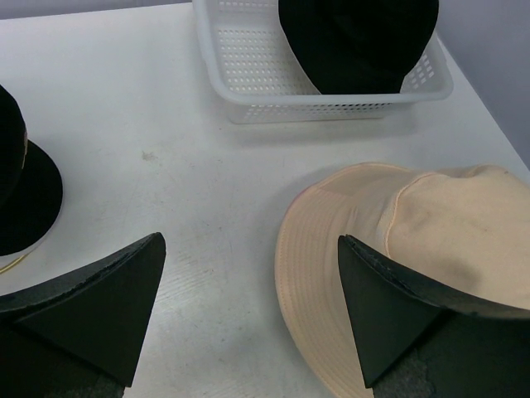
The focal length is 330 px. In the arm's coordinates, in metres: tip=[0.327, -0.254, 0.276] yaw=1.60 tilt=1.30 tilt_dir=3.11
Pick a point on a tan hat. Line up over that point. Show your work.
Tan hat: at (455, 224)
Where the gripper would land: (207, 302)
Gap right in the image ≈ 0.133 m
Gap up in the image ≈ 0.026 m
Image right, in the arm's axes = (cos(yaw), sin(yaw)) = (cos(1.60), sin(1.60)) = (-0.029, 1.000)
Image up, in the arm's axes = (-sin(yaw), cos(yaw)) = (-1.000, -0.029)
Move = gap right × image right + gap up × image up = 0.133 × (-0.029, 1.000) + 0.026 × (-1.000, -0.029) = (-0.030, 0.132) m
New position = tip + move = (0.327, -0.254) + (-0.030, 0.132) = (0.297, -0.122) m
Length of the move = √((-0.030)² + 0.132²) = 0.135 m
Already lined up (within 0.02 m)? 0.135 ≥ 0.02, so no
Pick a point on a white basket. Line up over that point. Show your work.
White basket: at (257, 74)
Where the gripper would land: (207, 302)
Gap right in the image ≈ 0.046 m
Gap up in the image ≈ 0.345 m
Image right, in the arm's axes = (cos(yaw), sin(yaw)) = (cos(1.60), sin(1.60)) = (-0.029, 1.000)
Image up, in the arm's axes = (-sin(yaw), cos(yaw)) = (-1.000, -0.029)
Move = gap right × image right + gap up × image up = 0.046 × (-0.029, 1.000) + 0.345 × (-1.000, -0.029) = (-0.346, 0.036) m
New position = tip + move = (0.327, -0.254) + (-0.346, 0.036) = (-0.019, -0.218) m
Length of the move = √((-0.346)² + 0.036²) = 0.348 m
Already lined up (within 0.02 m)? 0.348 ≥ 0.02, so no
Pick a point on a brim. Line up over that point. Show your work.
Brim: at (311, 300)
Where the gripper would land: (207, 302)
Gap right in the image ≈ 0.089 m
Gap up in the image ≈ -0.006 m
Image right, in the arm's axes = (cos(yaw), sin(yaw)) = (cos(1.60), sin(1.60)) = (-0.029, 1.000)
Image up, in the arm's axes = (-sin(yaw), cos(yaw)) = (-1.000, -0.029)
Move = gap right × image right + gap up × image up = 0.089 × (-0.029, 1.000) + (-0.006) × (-1.000, -0.029) = (0.003, 0.089) m
New position = tip + move = (0.327, -0.254) + (0.003, 0.089) = (0.330, -0.165) m
Length of the move = √(0.003² + 0.089²) = 0.089 m
Already lined up (within 0.02 m)? 0.089 ≥ 0.02, so no
